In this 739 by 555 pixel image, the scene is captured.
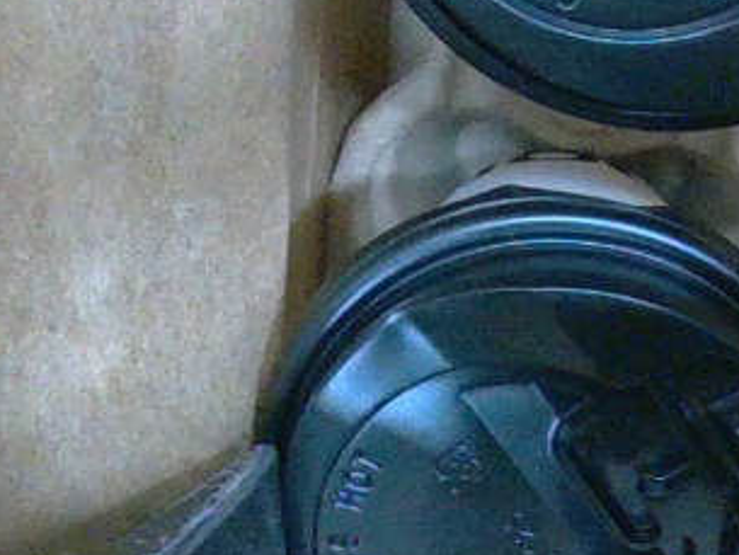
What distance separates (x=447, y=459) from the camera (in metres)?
0.14

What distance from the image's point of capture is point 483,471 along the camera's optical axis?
0.14 metres

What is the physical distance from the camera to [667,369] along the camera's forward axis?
0.430 feet

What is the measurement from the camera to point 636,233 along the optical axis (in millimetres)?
134

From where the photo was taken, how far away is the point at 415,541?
0.14 metres

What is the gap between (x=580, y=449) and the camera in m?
0.14

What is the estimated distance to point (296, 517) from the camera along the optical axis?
0.422 ft

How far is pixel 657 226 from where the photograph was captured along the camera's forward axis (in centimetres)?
13.4

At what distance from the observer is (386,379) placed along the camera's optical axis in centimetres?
13.8

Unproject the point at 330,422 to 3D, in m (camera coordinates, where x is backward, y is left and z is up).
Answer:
(-0.139, 0.005, -0.019)
